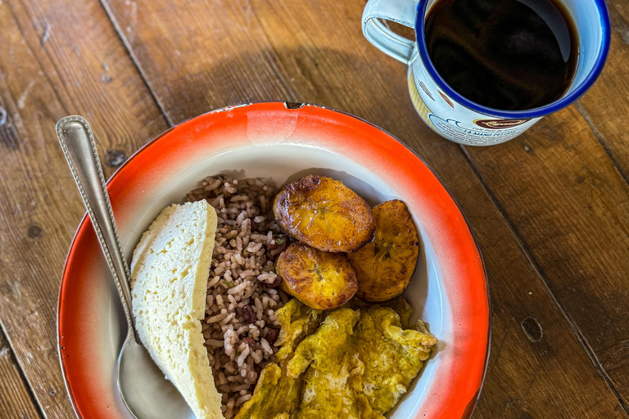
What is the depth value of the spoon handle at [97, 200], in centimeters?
About 32.0 cm.
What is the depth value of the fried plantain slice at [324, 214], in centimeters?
About 33.1 cm.
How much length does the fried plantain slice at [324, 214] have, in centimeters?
Best guess, 5.5 cm.
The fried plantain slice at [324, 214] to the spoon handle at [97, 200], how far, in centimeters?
My estimate is 11.7 cm.
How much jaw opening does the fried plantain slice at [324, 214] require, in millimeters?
Just about 37 mm.
